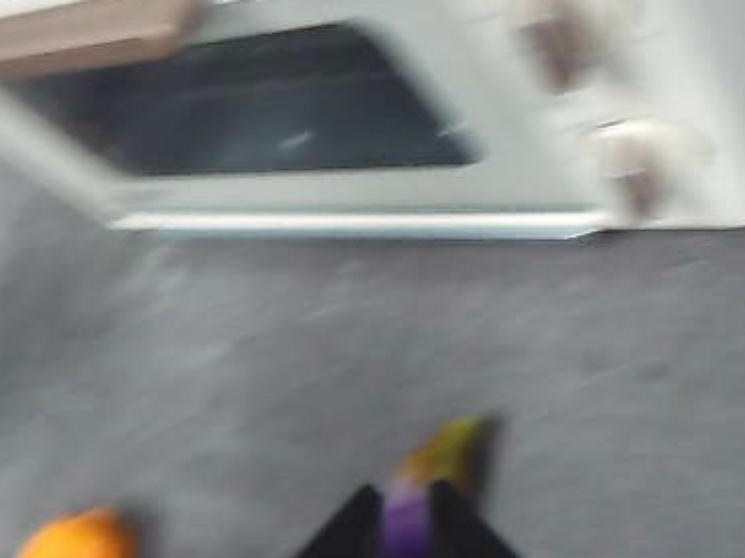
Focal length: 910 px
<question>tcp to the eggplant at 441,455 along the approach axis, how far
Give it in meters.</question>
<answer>0.218</answer>
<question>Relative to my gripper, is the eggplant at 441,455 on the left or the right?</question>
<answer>right</answer>
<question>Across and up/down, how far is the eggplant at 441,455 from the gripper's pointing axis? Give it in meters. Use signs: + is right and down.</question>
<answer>[0.016, 0.124]</answer>
